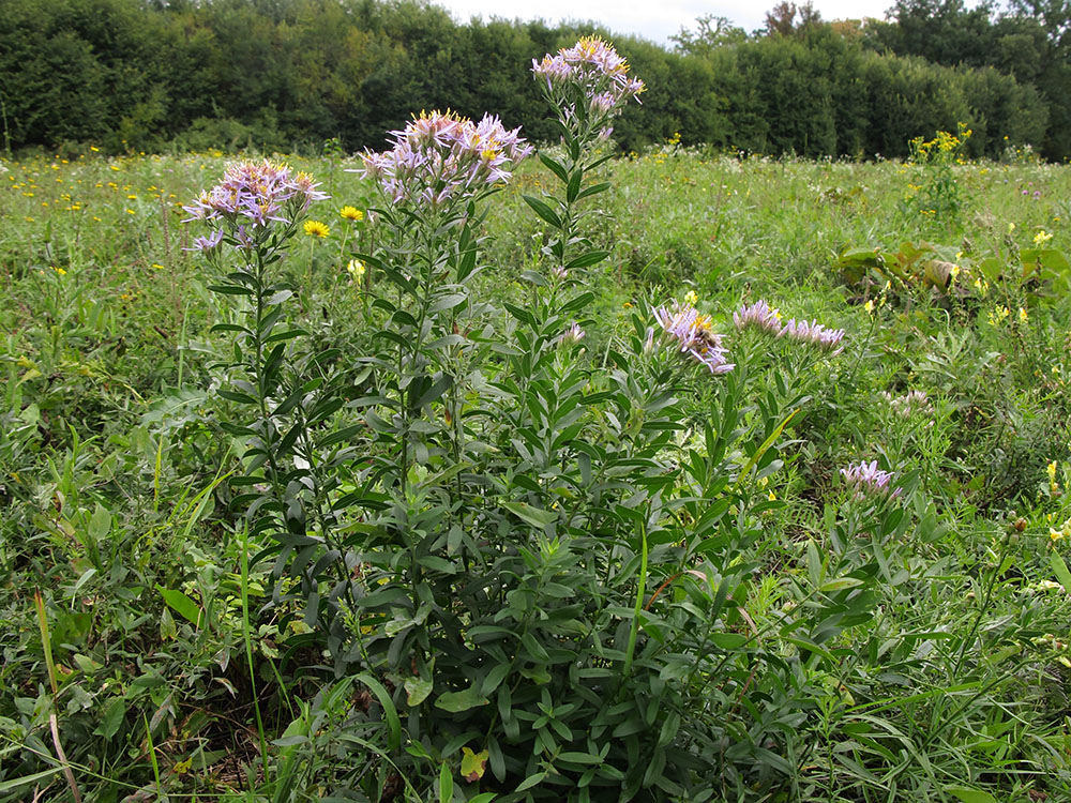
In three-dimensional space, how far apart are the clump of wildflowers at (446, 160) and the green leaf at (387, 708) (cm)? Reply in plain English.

The green leaf at (387, 708) lies at a distance from the clump of wildflowers at (446, 160) of about 32.7cm.

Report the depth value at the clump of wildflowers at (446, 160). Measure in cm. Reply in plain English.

The estimated depth of the clump of wildflowers at (446, 160) from the camera is 50.4cm.

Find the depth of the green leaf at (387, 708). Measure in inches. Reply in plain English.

Measured from the camera, the green leaf at (387, 708) is 18.4in away.

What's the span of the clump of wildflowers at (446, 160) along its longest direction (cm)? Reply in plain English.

Along its longest axis, the clump of wildflowers at (446, 160) measures 10.6cm.

